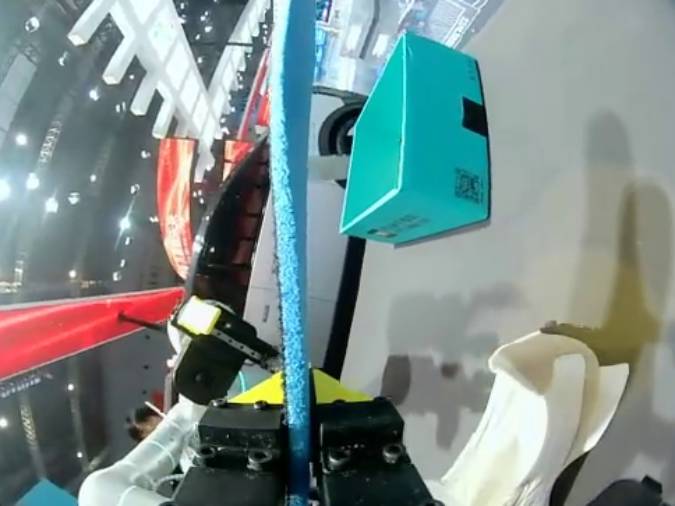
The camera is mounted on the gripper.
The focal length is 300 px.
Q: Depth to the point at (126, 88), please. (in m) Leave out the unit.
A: 4.24
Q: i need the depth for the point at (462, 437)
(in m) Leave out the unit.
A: 0.30
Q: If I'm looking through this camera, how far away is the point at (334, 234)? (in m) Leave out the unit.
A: 2.72
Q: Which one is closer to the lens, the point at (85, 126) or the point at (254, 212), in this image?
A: point at (254, 212)
